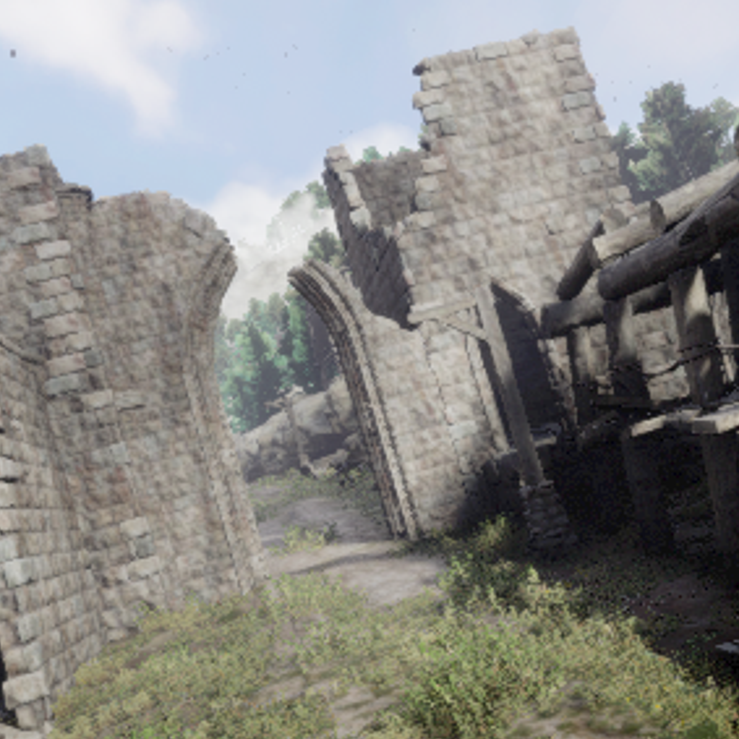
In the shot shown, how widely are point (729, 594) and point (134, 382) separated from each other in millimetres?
13070

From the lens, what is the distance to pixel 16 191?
1853cm

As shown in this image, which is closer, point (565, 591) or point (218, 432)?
point (565, 591)

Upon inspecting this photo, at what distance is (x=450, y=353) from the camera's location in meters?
19.6

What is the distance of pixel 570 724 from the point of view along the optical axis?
7.26m

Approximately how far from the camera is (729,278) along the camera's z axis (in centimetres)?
1311

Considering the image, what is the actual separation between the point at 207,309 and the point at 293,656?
953 cm

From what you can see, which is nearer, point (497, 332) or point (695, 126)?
point (497, 332)

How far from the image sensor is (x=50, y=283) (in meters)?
18.2

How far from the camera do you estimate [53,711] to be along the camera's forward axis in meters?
12.3

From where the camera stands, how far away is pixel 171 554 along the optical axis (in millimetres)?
17771

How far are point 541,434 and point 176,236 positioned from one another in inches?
427

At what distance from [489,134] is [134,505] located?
39.6 ft

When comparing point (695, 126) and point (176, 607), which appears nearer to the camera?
point (176, 607)

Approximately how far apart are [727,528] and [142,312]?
1320cm

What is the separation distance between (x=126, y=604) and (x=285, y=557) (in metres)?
4.57

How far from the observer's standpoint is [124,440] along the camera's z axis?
18.0 m

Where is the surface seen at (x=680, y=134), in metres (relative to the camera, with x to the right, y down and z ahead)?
(20.19, -15.06, 55.46)

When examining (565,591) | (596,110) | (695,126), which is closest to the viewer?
(565,591)

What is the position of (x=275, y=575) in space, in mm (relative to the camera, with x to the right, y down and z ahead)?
(-2104, 4666, 18440)

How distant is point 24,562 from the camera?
12.6 meters

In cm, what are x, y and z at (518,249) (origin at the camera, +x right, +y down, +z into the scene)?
(358, -281, 2031)

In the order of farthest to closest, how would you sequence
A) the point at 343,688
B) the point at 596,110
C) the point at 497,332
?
the point at 596,110 > the point at 497,332 > the point at 343,688
